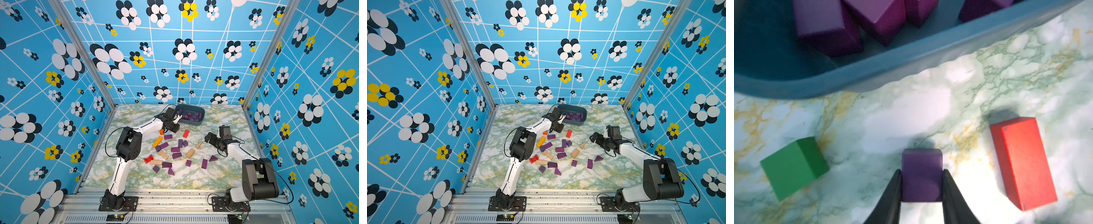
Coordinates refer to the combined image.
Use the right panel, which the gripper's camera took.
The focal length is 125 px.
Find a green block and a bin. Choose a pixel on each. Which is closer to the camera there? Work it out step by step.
Green block: at (794, 167), depth ≈ 8.8 cm
Bin: at (889, 64), depth ≈ 4.4 cm
Depths: 4.4 < 8.8
Closer: bin
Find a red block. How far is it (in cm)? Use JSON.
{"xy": [1023, 163], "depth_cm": 9.5}
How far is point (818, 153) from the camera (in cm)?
10.0
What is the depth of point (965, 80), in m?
0.11
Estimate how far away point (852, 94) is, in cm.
10.8
